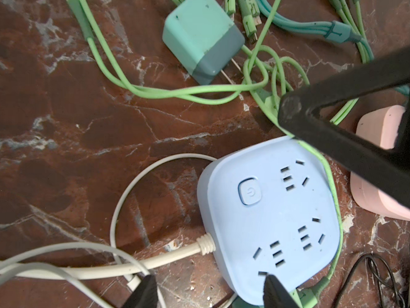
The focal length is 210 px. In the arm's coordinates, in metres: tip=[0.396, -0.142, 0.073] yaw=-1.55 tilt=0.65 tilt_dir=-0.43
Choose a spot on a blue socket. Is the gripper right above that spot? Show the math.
Blue socket: at (268, 215)
Where the gripper would land: (187, 259)
Gap right in the image ~ 0.053 m
Gap up in the image ~ 0.027 m
Image right, in the arm's axes = (cos(yaw), sin(yaw)) = (cos(-1.55), sin(-1.55)) = (0.021, -1.000)
Image up, in the arm's axes = (-sin(yaw), cos(yaw)) = (1.000, 0.021)
Move = gap right * image right + gap up * image up = 0.053 * (0.021, -1.000) + 0.027 * (1.000, 0.021) = (0.028, -0.052) m
Goal = tip + move = (0.396, -0.142) + (0.028, -0.052) = (0.424, -0.194) m
Length of the move = sqrt(0.028**2 + (-0.052)**2) = 0.059 m
Lined up (within 0.02 m)? 0.059 >= 0.02, so no
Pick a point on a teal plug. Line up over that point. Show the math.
Teal plug: at (201, 34)
Where the gripper would land: (187, 259)
Gap right in the image ~ 0.006 m
Gap up in the image ~ 0.141 m
Image right, in the arm's axes = (cos(yaw), sin(yaw)) = (cos(-1.55), sin(-1.55)) = (0.021, -1.000)
Image up, in the arm's axes = (-sin(yaw), cos(yaw)) = (1.000, 0.021)
Move = gap right * image right + gap up * image up = 0.006 * (0.021, -1.000) + 0.141 * (1.000, 0.021) = (0.141, -0.003) m
Goal = tip + move = (0.396, -0.142) + (0.141, -0.003) = (0.537, -0.145) m
Length of the move = sqrt(0.141**2 + (-0.003)**2) = 0.141 m
Lined up before the move (within 0.02 m)? 0.141 >= 0.02, so no
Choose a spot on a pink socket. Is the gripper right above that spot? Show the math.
Pink socket: at (377, 129)
Where the gripper would land: (187, 259)
Gap right in the image ~ 0.179 m
Gap up in the image ~ 0.096 m
Image right, in the arm's axes = (cos(yaw), sin(yaw)) = (cos(-1.55), sin(-1.55)) = (0.021, -1.000)
Image up, in the arm's axes = (-sin(yaw), cos(yaw)) = (1.000, 0.021)
Move = gap right * image right + gap up * image up = 0.179 * (0.021, -1.000) + 0.096 * (1.000, 0.021) = (0.100, -0.177) m
Goal = tip + move = (0.396, -0.142) + (0.100, -0.177) = (0.496, -0.319) m
Length of the move = sqrt(0.100**2 + (-0.177)**2) = 0.203 m
Lined up (within 0.02 m)? 0.203 >= 0.02, so no
